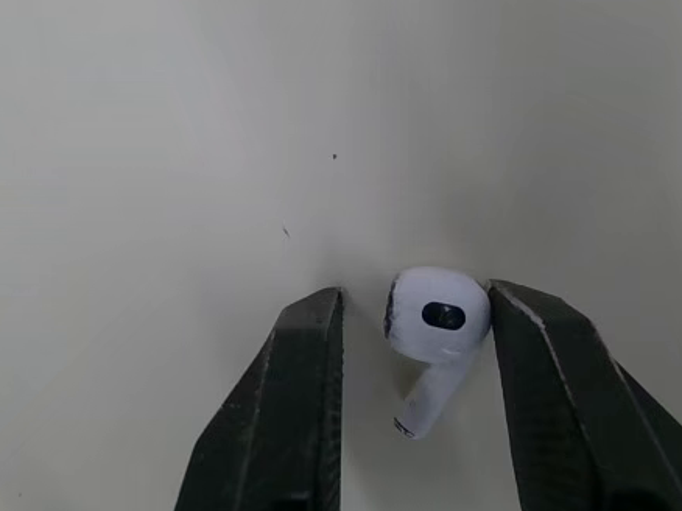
I'm wondering how far the spot at pixel (243, 120) is from the loose earbud seen at (436, 323). 1.7 inches
Give me the range from the camera to the loose earbud seen at (436, 323). 3.6 inches
The spot at pixel (399, 419) is how far from the camera? 4.1 inches
Compute the depth of the spot at pixel (218, 131) in camera coordinates. 3.7 inches
Tell me how far into the scene the spot at pixel (478, 382) sits, measured from the camera. 4.0 inches
the depth at the spot at pixel (594, 86)? 3.4 inches
